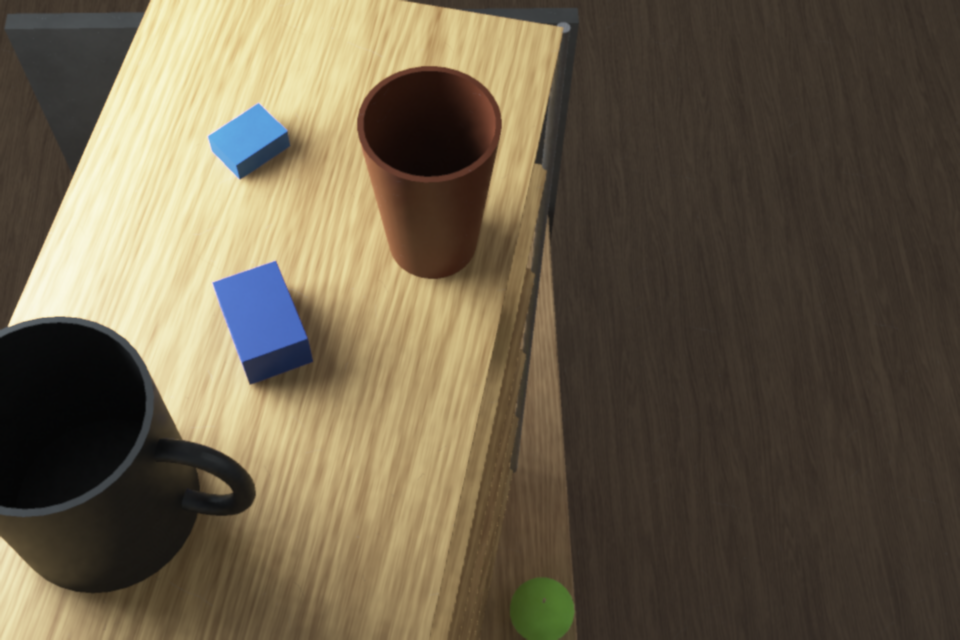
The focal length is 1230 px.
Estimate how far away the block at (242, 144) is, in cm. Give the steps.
Real size ≈ 3.8 cm
Edge pixels: (221, 159), (277, 121)
Apparent size = √((277 - 221)² + (159 - 121)²) = 68 px
Depth = focal length × real size / apparent size = 1230 × 3.8 / 68 = 68.7 cm
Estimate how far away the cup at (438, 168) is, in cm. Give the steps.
Real size ≈ 6.3 cm
Edge pixels: (372, 187), (496, 153)
Apparent size = √((496 - 372)² + (187 - 153)²) = 129 px
Depth = focal length × real size / apparent size = 1230 × 6.3 / 129 = 60.1 cm
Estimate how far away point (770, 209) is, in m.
2.672
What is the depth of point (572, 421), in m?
2.424
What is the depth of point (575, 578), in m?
2.273
